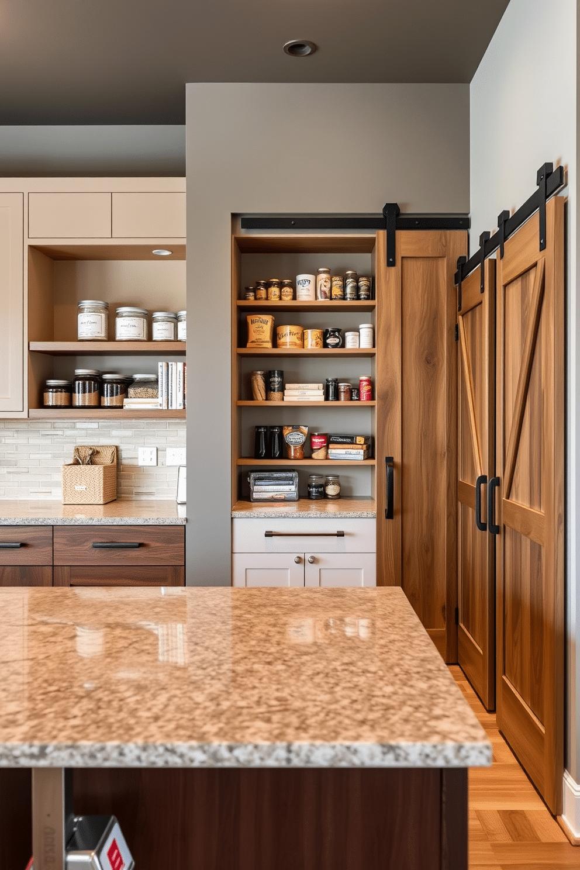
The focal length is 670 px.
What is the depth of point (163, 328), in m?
3.475
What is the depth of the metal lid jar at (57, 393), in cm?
347.9
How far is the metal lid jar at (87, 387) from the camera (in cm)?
348.8
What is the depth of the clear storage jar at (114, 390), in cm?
349.0
